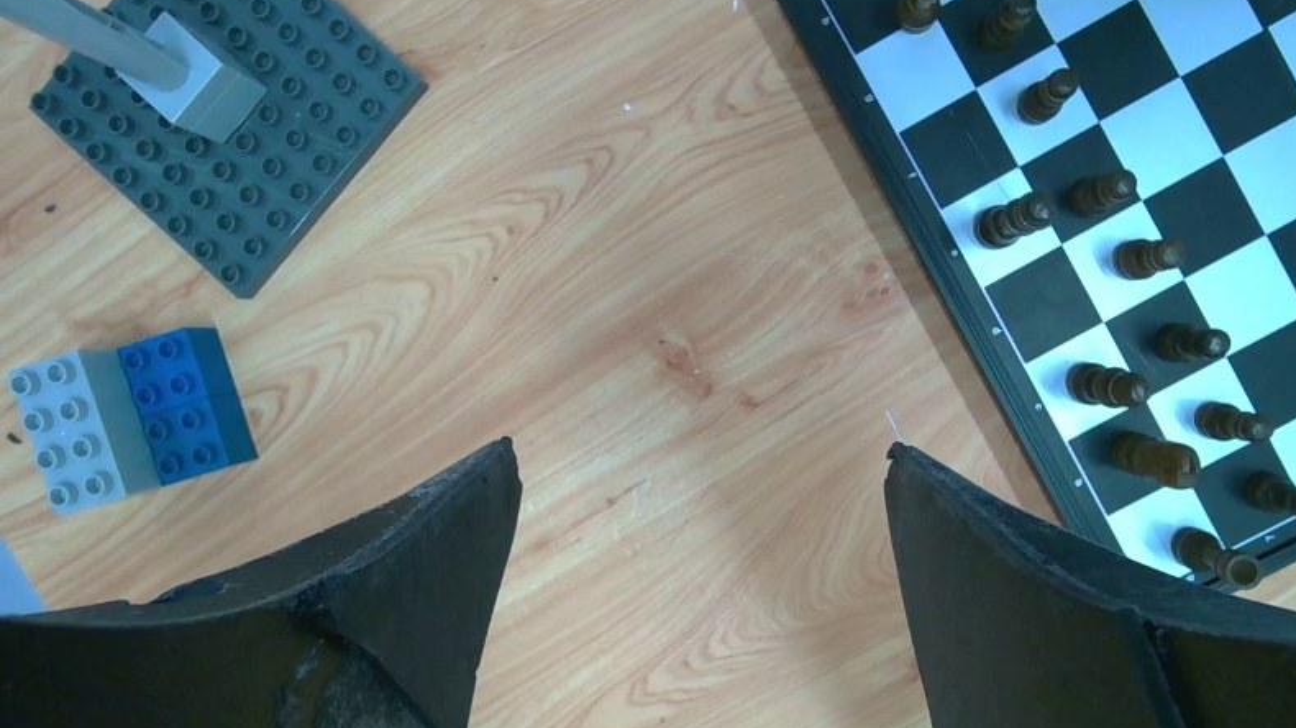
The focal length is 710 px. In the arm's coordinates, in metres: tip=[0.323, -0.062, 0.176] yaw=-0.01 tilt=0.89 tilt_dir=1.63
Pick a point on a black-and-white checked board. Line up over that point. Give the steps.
Black-and-white checked board: pixel (1229, 64)
Where the gripper would land: (735, 412)
Error right in the picture ≈ 0.194 m
Error up in the picture ≈ 0.141 m
Picture right, in the arm's axes = (cos(yaw), sin(yaw)) = (cos(-0.01), sin(-0.01)) = (1.000, -0.010)
Picture up, in the arm's axes = (-sin(yaw), cos(yaw)) = (0.010, 1.000)
Move = error right × picture right + error up × picture up = 0.194 × (1.000, -0.010) + 0.141 × (0.010, 1.000) = (0.195, 0.139) m
New position = tip + move = (0.323, -0.062) + (0.195, 0.139) = (0.518, 0.077) m
Distance to move = √(0.195² + 0.139²) = 0.239 m
Lined up already (within 0.02 m)? 0.239 ≥ 0.02, so no
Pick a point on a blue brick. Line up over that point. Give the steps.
Blue brick: pixel (196, 433)
Where the gripper would land: (735, 412)
Error right in the picture ≈ -0.235 m
Error up in the picture ≈ -0.011 m
Picture right, in the arm's axes = (cos(yaw), sin(yaw)) = (cos(-0.01), sin(-0.01)) = (1.000, -0.010)
Picture up, in the arm's axes = (-sin(yaw), cos(yaw)) = (0.010, 1.000)
Move = error right × picture right + error up × picture up = -0.235 × (1.000, -0.010) + (-0.011) × (0.010, 1.000) = (-0.235, -0.009) m
New position = tip + move = (0.323, -0.062) + (-0.235, -0.009) = (0.088, -0.071) m
Distance to move = √((-0.235)² + (-0.009)²) = 0.235 m
Lined up already (within 0.02 m)? 0.235 ≥ 0.02, so no
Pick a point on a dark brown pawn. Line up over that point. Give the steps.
Dark brown pawn: pixel (1200, 553)
Where the gripper would land: (735, 412)
Error right in the picture ≈ 0.184 m
Error up in the picture ≈ -0.051 m
Picture right, in the arm's axes = (cos(yaw), sin(yaw)) = (cos(-0.01), sin(-0.01)) = (1.000, -0.010)
Picture up, in the arm's axes = (-sin(yaw), cos(yaw)) = (0.010, 1.000)
Move = error right × picture right + error up × picture up = 0.184 × (1.000, -0.010) + (-0.051) × (0.010, 1.000) = (0.183, -0.053) m
New position = tip + move = (0.323, -0.062) + (0.183, -0.053) = (0.506, -0.115) m
Distance to move = √(0.183² + (-0.053)²) = 0.191 m
Lined up already (within 0.02 m)? 0.191 ≥ 0.02, so no
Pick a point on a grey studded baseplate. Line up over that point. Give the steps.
Grey studded baseplate: pixel (233, 195)
Where the gripper would land: (735, 412)
Error right in the picture ≈ -0.223 m
Error up in the picture ≈ 0.094 m
Picture right, in the arm's axes = (cos(yaw), sin(yaw)) = (cos(-0.01), sin(-0.01)) = (1.000, -0.010)
Picture up, in the arm's axes = (-sin(yaw), cos(yaw)) = (0.010, 1.000)
Move = error right × picture right + error up × picture up = -0.223 × (1.000, -0.010) + 0.094 × (0.010, 1.000) = (-0.222, 0.096) m
New position = tip + move = (0.323, -0.062) + (-0.222, 0.096) = (0.101, 0.034) m
Distance to move = √((-0.222)² + 0.096²) = 0.242 m
Lined up already (within 0.02 m)? 0.242 ≥ 0.02, so no
